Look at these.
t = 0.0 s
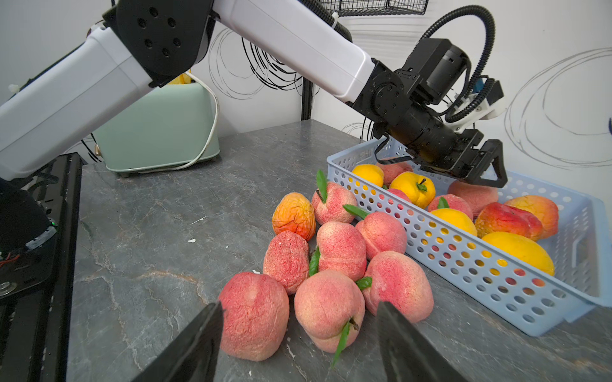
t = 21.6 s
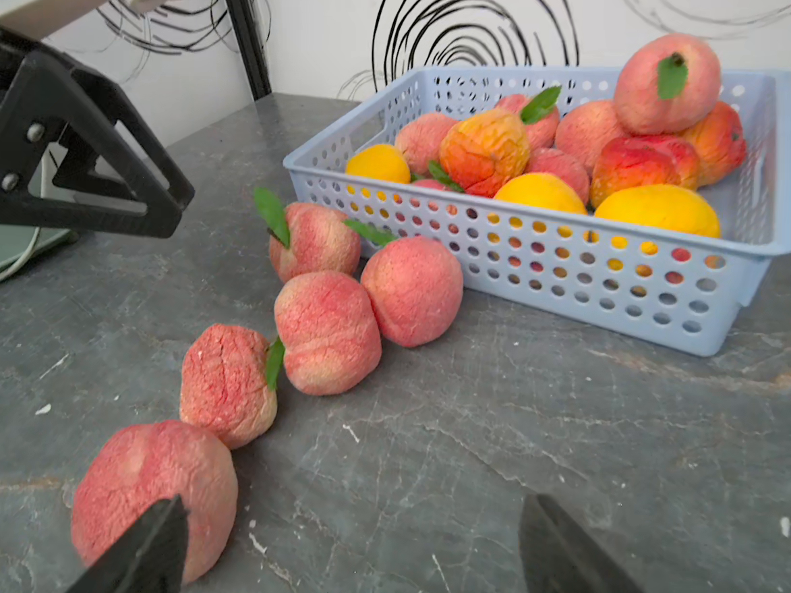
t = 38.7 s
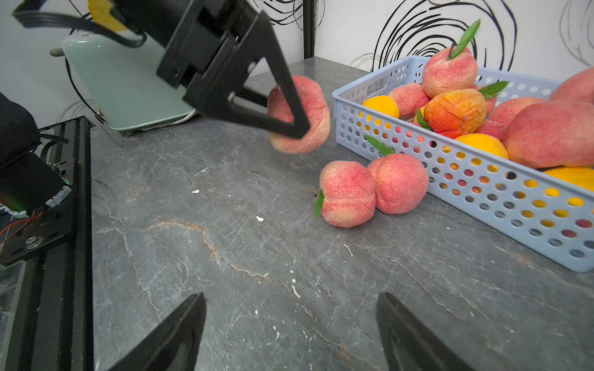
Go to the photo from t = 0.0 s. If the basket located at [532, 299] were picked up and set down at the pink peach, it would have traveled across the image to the left.
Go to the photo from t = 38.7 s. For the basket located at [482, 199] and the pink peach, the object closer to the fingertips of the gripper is the pink peach.
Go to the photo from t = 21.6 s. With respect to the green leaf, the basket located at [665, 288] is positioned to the right in the frame.
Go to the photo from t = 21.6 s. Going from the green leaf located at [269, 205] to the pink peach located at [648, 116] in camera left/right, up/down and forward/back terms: 11 inches right, 2 inches up and 0 inches back.
